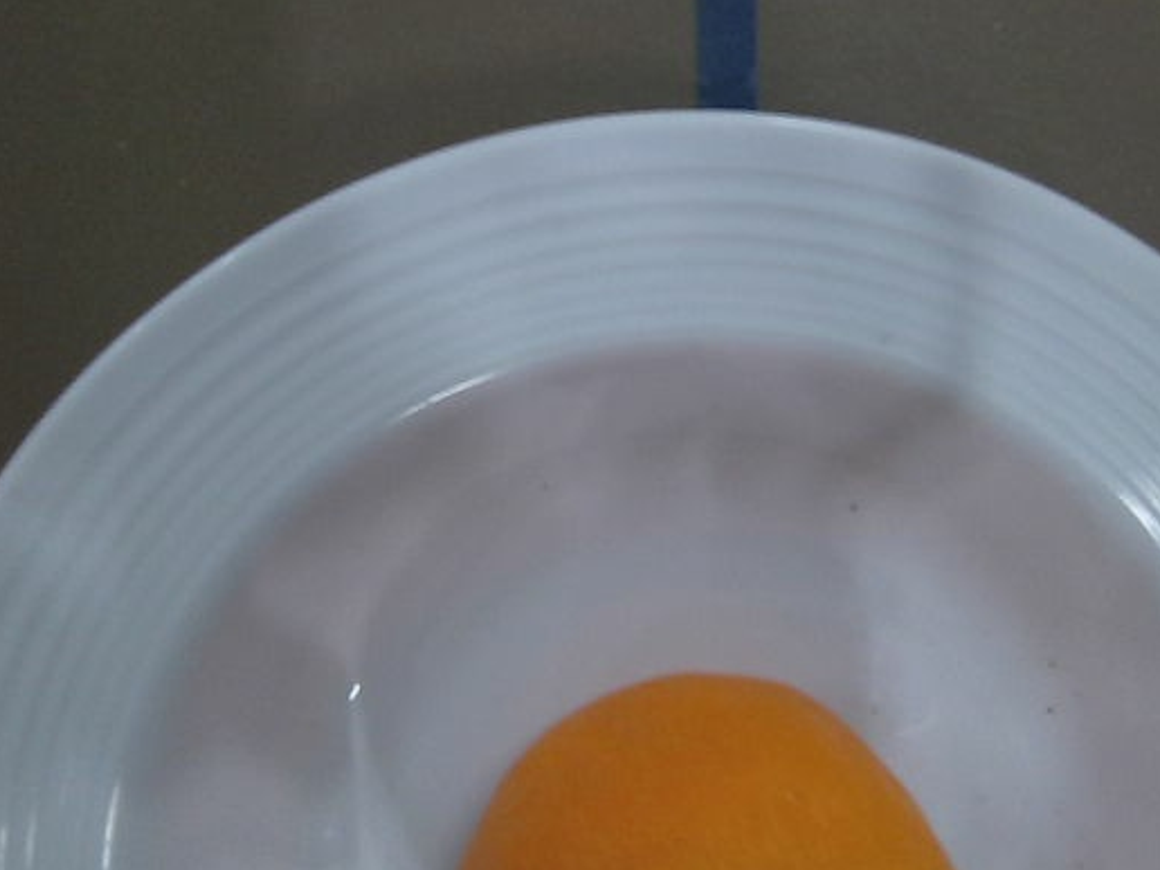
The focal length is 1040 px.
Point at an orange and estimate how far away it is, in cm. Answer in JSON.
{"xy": [695, 790], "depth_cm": 13.4}
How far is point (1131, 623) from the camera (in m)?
0.152
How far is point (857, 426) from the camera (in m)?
0.152
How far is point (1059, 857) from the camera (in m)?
0.164
